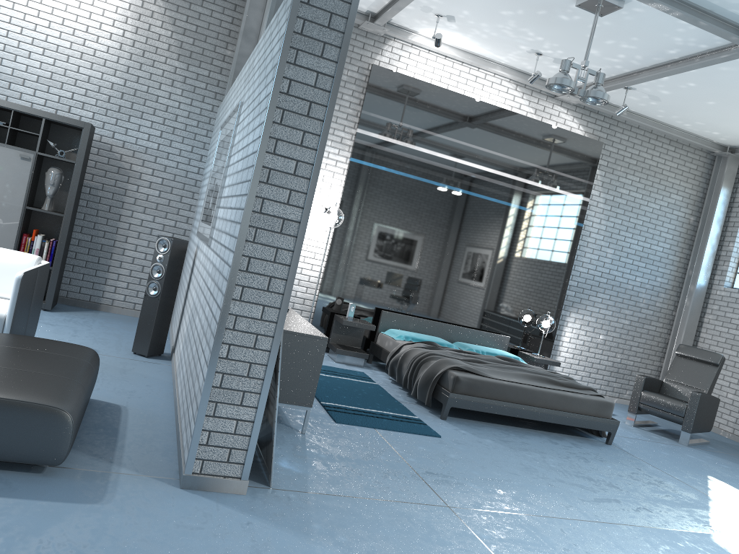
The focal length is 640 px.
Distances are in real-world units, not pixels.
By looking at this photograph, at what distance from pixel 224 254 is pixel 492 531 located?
2084mm

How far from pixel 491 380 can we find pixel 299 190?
3485mm

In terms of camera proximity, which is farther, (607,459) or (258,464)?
(607,459)

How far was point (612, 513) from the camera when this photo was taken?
424 centimetres

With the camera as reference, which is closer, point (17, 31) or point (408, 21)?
point (17, 31)

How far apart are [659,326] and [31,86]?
8765mm

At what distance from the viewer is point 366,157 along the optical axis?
7.68m

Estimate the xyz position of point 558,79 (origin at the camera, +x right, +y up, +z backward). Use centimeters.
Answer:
(166, 173, -561)

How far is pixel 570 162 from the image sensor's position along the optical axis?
8.56 m

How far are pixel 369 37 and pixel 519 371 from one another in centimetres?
430

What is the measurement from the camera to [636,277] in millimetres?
9274

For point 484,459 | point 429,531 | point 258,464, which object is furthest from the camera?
point 484,459

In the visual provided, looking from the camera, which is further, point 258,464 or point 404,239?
point 404,239

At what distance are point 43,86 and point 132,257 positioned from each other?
1972 millimetres

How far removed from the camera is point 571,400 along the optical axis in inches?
244

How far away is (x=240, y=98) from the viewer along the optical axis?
4.64 meters

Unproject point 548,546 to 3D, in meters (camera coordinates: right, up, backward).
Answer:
(0.96, -1.44, -3.43)

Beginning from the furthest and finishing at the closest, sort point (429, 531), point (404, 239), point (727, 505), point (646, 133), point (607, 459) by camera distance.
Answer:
point (646, 133) → point (404, 239) → point (607, 459) → point (727, 505) → point (429, 531)

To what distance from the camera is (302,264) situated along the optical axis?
7733 millimetres

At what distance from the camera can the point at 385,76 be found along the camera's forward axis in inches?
301

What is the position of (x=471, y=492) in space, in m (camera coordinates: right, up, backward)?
(0.64, -1.35, -4.00)

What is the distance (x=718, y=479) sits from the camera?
5.98 meters

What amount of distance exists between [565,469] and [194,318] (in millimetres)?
3092
